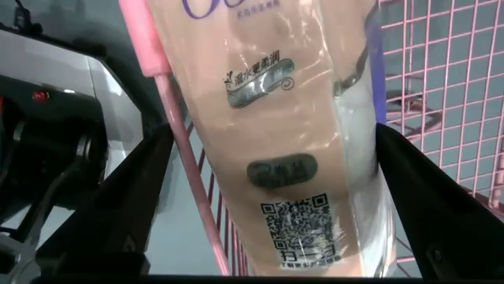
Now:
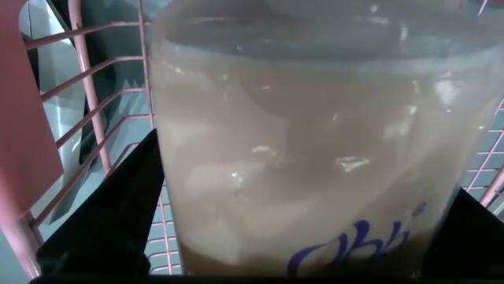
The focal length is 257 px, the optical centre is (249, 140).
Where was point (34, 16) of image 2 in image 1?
[94, 80]
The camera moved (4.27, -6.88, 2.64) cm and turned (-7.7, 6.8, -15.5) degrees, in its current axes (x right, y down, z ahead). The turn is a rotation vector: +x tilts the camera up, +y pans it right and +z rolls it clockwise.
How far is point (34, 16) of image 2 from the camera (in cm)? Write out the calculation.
In image 1: (94, 80)
Lens distortion: small
Without the rotation = (94, 80) rotated by (7.7, -6.8, 15.5) degrees = (69, -14)
Shift in x = 69 - 34 = 35 px
Pixels from centre = 69 - 249 = -180 px
Depth = (focal length * move right - pixels from centre * move ahead) / shift = (257 * 4.27 - (-180) * 2.64) / 35 = (1097.39 - (-475.2)) / 35 = 1572.59 / 35 = 44.9 cm
